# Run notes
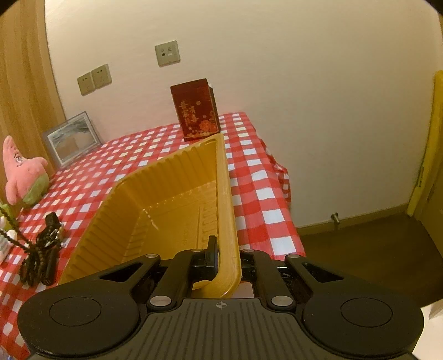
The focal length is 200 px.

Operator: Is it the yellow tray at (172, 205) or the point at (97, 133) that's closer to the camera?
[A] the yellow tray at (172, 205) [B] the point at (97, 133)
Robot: [A] the yellow tray at (172, 205)
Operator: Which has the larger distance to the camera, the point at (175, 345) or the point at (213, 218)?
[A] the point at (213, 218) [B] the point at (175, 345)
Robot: [A] the point at (213, 218)
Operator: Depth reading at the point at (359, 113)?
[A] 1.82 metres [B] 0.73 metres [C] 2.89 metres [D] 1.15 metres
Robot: [B] 0.73 metres
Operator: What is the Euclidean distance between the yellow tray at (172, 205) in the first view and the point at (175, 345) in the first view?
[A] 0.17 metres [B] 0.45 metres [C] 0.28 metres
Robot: [C] 0.28 metres
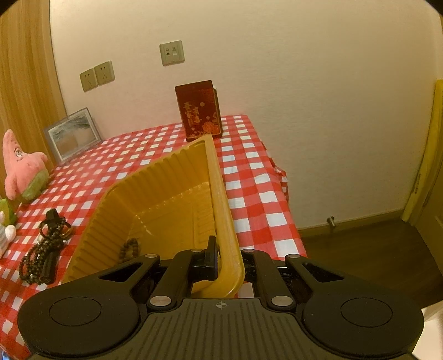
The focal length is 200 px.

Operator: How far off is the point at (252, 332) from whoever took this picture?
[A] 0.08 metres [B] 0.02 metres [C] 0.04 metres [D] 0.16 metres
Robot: [C] 0.04 metres
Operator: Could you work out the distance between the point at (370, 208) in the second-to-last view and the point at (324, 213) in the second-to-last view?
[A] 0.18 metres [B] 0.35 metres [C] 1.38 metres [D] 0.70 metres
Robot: [B] 0.35 metres
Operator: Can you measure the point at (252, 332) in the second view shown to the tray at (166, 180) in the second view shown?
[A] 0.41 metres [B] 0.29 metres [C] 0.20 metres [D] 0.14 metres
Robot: [B] 0.29 metres
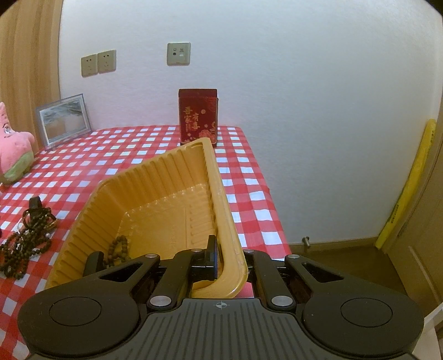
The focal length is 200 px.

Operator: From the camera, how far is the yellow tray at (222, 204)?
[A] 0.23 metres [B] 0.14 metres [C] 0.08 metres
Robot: [B] 0.14 metres
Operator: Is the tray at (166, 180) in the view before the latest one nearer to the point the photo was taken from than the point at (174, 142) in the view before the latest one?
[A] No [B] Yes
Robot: [B] Yes
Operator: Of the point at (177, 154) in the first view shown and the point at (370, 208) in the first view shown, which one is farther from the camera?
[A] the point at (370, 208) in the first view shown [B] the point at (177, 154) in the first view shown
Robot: [A] the point at (370, 208) in the first view shown
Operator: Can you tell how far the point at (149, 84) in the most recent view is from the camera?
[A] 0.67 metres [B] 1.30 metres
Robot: [A] 0.67 metres
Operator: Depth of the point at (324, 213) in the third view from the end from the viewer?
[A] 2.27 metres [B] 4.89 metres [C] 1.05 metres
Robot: [C] 1.05 metres
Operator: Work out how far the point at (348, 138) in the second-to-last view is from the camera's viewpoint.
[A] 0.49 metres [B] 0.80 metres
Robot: [B] 0.80 metres
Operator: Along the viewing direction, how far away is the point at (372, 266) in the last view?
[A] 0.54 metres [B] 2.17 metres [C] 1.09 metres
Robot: [C] 1.09 metres
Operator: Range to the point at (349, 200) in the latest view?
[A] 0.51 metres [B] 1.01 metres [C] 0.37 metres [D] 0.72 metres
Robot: [B] 1.01 metres
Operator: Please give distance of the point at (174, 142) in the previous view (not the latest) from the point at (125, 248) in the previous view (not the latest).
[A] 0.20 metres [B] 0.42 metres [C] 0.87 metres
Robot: [B] 0.42 metres
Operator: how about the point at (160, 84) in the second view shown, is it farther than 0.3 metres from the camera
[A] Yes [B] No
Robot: [A] Yes
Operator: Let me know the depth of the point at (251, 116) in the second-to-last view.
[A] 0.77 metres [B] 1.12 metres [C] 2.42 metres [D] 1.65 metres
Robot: [A] 0.77 metres
